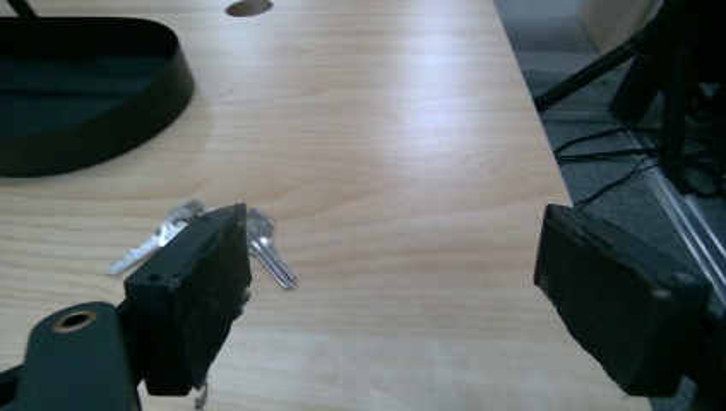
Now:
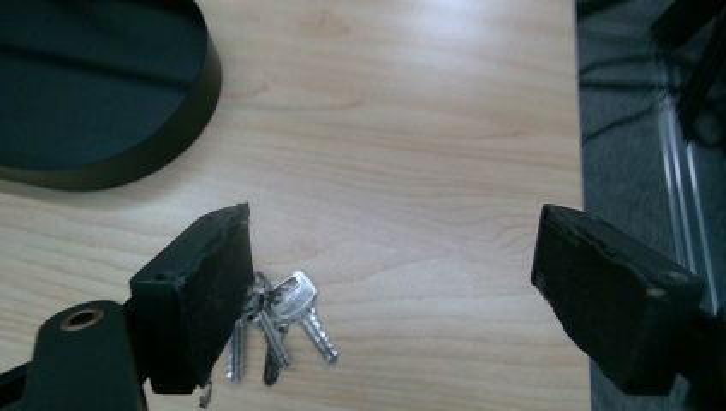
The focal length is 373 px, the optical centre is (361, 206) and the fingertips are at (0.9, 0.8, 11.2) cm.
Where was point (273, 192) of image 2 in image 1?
[233, 157]
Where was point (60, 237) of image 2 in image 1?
[15, 212]
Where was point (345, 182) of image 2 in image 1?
[304, 142]
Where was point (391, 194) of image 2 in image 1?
[350, 145]
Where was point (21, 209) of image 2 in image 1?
out of view
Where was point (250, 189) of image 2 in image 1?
[213, 157]
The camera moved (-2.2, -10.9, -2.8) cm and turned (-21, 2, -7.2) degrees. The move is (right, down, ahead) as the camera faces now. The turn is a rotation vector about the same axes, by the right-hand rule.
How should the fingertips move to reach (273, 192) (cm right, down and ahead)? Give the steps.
Match in image 1: (233, 157)
Lens distortion: small
With the camera's turn undone = (233, 157) rotated by (21, -2, 7.2) degrees = (217, -18)
Shift in y = -18 - 192 = -210 px
Pixels from centre = -18 - 206 = -224 px
Depth = (focal length * move down - pixels from centre * move ahead) / shift = (373 * (-10.9) - (-224) * (-2.8)) / (-210) = (-4065.7 - 627.2) / (-210) = -4692.9 / (-210) = 22.3 cm
Right of the camera = (x - centre x) * depth / focal length = (273 - 361) * 22.3 / 373 = -5.3 cm
Down from the camera = (y - centre y) * depth / focal length = (192 - 206) * 22.3 / 373 = -0.8 cm
Offset = (right, down, depth) - fingertips = (-5.3, -0.8, 22.3) - (0.9, 0.8, 11.2) = (-6.2, -1.6, 11.1) cm
Is that point where the fingertips would close? no
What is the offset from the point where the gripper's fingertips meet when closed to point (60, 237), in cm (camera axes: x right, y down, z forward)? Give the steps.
Match in image 1: (15, 212)
Lens distortion: small
With the camera's turn undone = (15, 212) rotated by (21, -2, 7.2) degrees = (-32, 16)
Shift in y = 16 - 237 = -221 px
Pixels from centre = 16 - 206 = -190 px
Depth = (focal length * move down - pixels from centre * move ahead) / shift = (373 * (-10.9) - (-190) * (-2.8)) / (-221) = (-4065.7 - 532) / (-221) = -4597.7 / (-221) = 20.8 cm
Right of the camera ≈ -17.0 cm
Down from the camera ≈ 1.7 cm
Offset = (right, down, depth) - fingertips = (-17.0, 1.7, 20.8) - (0.9, 0.8, 11.2) = (-17.9, 0.9, 9.6) cm
Is that point where the fingertips would close? no
